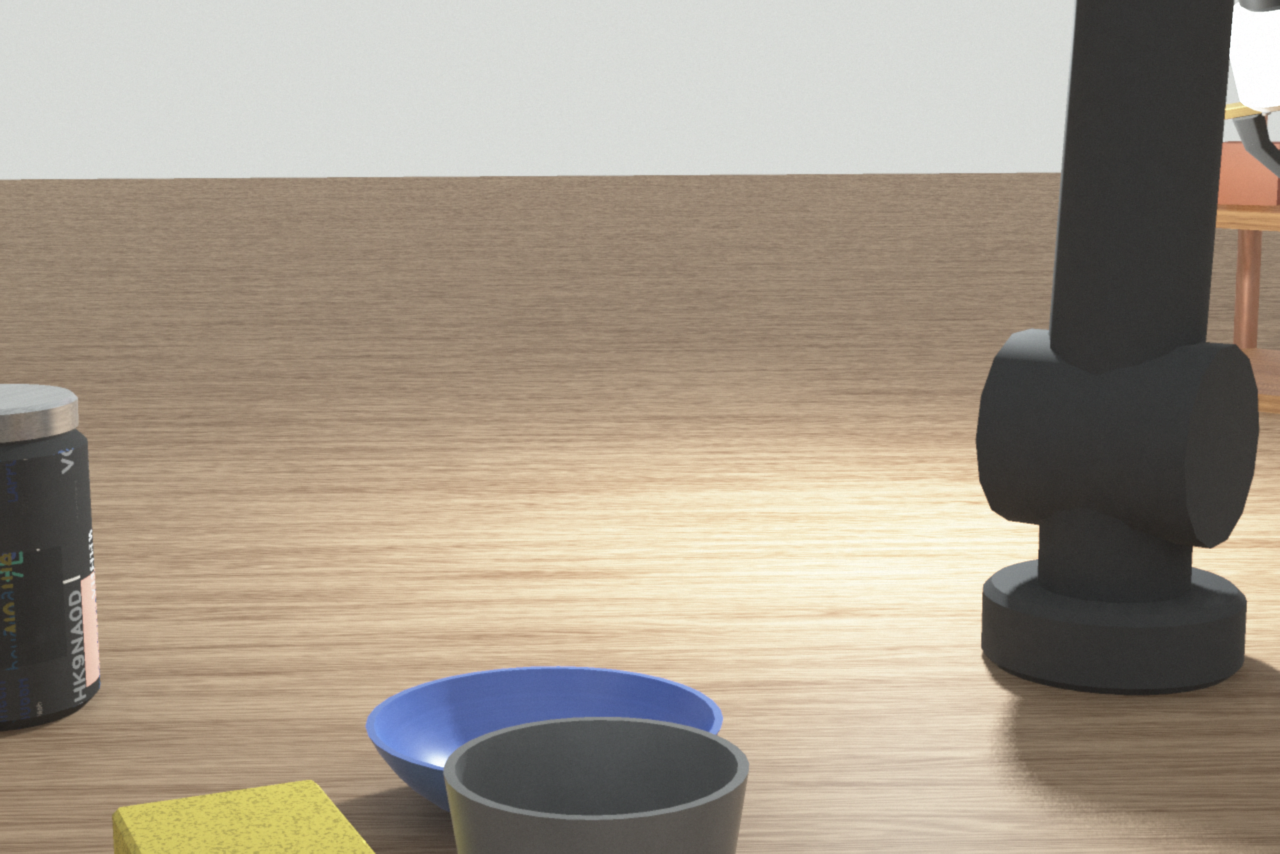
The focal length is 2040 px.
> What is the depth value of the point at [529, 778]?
The point at [529, 778] appears at a camera distance of 57.4 cm.
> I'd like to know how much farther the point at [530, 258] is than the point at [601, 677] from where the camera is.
The point at [530, 258] sits deeper in the scene than the point at [601, 677], by 207.7 cm.
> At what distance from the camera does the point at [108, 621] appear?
The camera's distance to the point at [108, 621] comes out to 99.3 cm.
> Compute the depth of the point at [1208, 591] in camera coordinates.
Looking through the camera, the point at [1208, 591] is about 90.2 cm away.
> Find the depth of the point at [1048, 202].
The point at [1048, 202] is at a depth of 399.4 cm.
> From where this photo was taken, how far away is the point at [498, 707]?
The photo places the point at [498, 707] at a depth of 79.1 cm.
